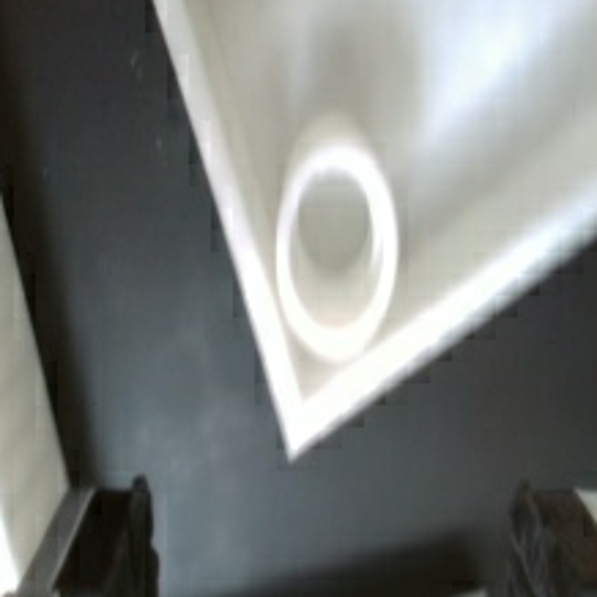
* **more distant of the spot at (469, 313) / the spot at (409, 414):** spot at (409, 414)
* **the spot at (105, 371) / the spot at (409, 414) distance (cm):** 11
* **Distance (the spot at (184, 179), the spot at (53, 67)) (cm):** 4
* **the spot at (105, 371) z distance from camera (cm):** 15
